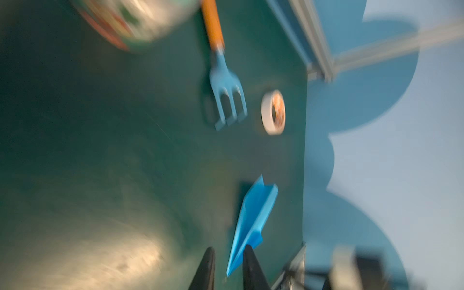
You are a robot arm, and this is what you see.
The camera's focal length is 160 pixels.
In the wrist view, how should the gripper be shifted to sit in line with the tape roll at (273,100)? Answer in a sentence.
The end effector points straight at the tape roll at (273,100) after shifting 0.111 m right and 0.012 m up.
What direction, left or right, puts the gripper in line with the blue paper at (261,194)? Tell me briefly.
The blue paper at (261,194) lies to the gripper's right.
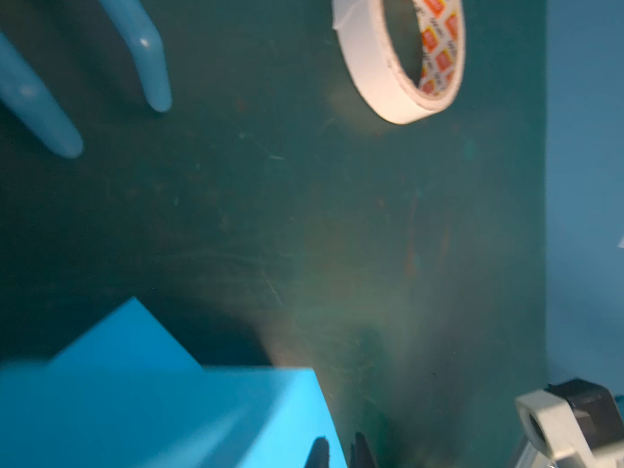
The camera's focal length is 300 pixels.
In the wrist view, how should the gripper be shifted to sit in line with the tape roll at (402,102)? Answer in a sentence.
The end effector points straight at the tape roll at (402,102) after shifting 0.036 m right and 0.086 m up.
